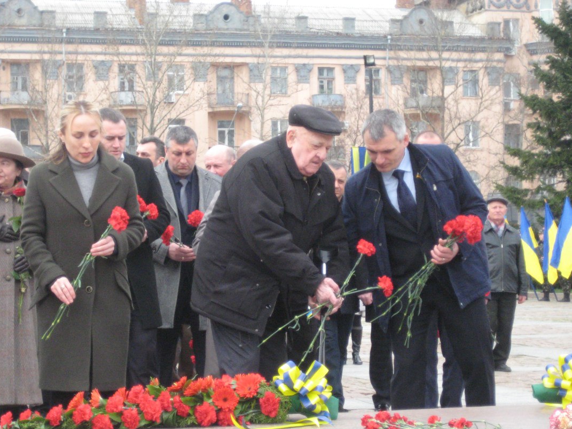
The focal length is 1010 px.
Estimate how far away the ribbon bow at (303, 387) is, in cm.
477.3
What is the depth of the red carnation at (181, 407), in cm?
464.8
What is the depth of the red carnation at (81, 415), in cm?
452.3
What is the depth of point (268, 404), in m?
4.70
